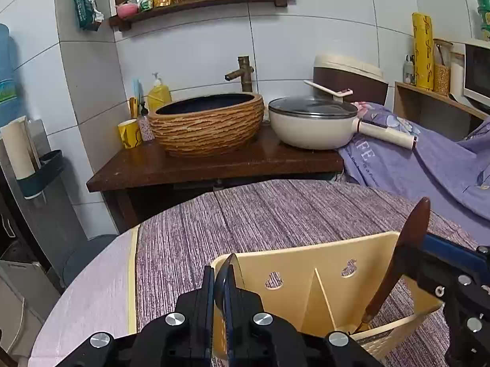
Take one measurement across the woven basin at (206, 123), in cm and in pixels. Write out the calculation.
True size ≈ 34.3 cm
Edges: (152, 134), (263, 116)
Size in the image = √((263 - 152)² + (134 - 116)²) = 112 px
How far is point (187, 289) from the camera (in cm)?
32.5
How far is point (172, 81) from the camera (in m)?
0.942
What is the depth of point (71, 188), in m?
0.801
